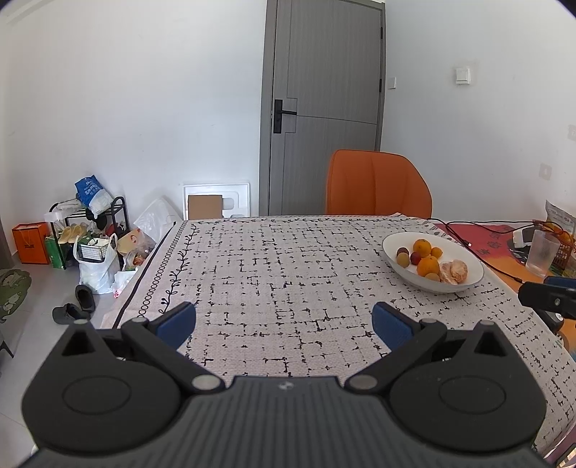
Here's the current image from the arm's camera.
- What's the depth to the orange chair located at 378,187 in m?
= 1.0
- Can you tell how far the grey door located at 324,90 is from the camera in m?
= 1.6
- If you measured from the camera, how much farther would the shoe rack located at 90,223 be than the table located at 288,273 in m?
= 1.1
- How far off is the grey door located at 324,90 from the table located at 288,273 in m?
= 1.6
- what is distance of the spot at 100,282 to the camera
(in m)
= 1.4
